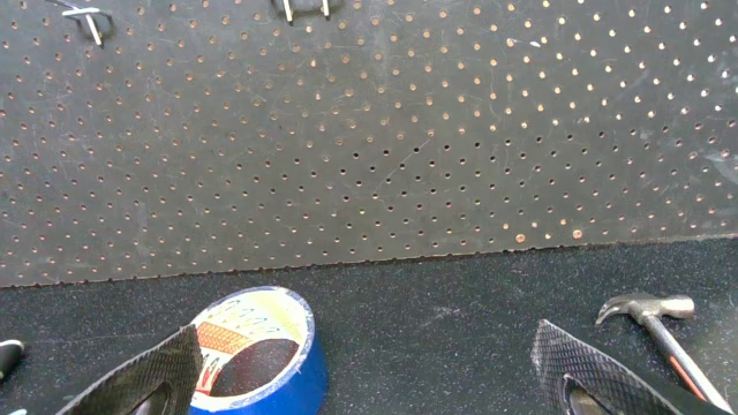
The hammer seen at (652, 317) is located 25 centimetres from the end effector's fingertips.
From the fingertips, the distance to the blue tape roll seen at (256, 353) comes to 21 centimetres.
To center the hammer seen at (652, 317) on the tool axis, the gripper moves 19 centimetres to the right and 11 centimetres down.
